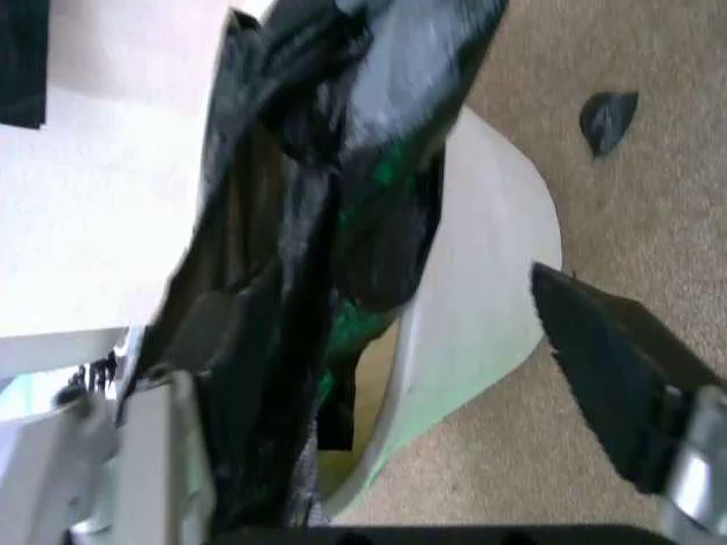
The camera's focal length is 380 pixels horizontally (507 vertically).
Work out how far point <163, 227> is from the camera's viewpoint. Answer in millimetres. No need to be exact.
671mm from the camera.
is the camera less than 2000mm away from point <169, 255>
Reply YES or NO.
YES.
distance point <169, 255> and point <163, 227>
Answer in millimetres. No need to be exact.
Around 65mm, point to point.
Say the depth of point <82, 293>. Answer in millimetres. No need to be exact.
It's 685mm away.
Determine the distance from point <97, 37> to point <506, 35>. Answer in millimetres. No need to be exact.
I'd say 469mm.
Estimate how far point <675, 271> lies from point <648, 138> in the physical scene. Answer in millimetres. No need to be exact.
About 86mm, straight-line.
